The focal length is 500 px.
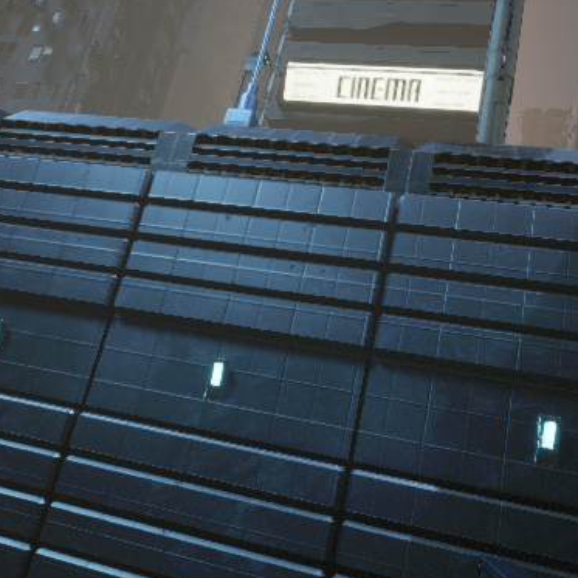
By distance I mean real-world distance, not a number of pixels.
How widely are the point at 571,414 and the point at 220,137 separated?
33.6 ft

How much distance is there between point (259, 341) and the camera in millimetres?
10650

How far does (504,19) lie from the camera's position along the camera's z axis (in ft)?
50.9

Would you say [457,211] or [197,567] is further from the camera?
[457,211]

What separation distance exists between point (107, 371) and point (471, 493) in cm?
808

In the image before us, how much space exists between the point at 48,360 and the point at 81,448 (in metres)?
2.36

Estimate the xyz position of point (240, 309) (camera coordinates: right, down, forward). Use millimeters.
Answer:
(-1020, 491, 10794)

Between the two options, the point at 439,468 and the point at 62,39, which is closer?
the point at 439,468

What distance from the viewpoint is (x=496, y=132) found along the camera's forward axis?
1425cm

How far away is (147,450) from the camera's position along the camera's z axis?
10.1 m

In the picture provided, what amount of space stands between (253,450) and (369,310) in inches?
147

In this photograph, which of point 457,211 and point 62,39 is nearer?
point 457,211

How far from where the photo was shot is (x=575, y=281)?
953 centimetres

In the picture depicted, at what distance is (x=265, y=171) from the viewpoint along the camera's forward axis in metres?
12.7

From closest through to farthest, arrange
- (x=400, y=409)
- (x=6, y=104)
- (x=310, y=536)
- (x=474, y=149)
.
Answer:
(x=310, y=536)
(x=400, y=409)
(x=474, y=149)
(x=6, y=104)

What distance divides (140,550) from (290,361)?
473 cm

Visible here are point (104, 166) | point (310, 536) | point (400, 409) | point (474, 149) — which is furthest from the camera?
point (104, 166)

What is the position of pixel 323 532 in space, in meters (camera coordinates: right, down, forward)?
(0.64, 4.55, 8.77)

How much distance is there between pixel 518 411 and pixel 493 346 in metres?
1.32

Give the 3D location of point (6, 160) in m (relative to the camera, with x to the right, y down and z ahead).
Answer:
(-7.30, -3.24, 13.72)

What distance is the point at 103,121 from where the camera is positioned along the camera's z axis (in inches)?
574

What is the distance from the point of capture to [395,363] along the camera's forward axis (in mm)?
9872

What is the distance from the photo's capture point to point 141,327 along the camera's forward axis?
11363mm
